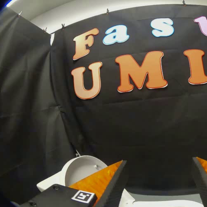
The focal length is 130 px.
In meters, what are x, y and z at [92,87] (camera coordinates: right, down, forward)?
(-0.102, -0.160, 1.190)

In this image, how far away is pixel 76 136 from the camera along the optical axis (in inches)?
50.67

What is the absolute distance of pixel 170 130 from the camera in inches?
34.50

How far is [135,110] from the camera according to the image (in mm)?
1002

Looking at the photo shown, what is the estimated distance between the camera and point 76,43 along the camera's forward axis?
1.373 m

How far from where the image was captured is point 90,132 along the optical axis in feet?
4.004

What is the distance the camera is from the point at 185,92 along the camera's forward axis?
837mm

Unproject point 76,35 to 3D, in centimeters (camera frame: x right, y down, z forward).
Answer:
(-41.7, -89.4, 140.7)

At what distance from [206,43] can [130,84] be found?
75.9cm

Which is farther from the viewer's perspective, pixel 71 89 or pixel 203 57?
pixel 71 89

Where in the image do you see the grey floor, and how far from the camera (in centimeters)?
(166, 197), 83.9 centimeters

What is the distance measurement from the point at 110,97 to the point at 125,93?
13.7 centimetres

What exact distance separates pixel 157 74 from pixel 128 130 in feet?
1.790

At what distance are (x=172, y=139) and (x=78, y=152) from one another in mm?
877

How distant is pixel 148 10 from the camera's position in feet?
3.486

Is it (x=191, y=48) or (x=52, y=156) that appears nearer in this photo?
(x=191, y=48)

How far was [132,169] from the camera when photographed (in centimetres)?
102.7

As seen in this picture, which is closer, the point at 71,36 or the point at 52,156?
the point at 52,156
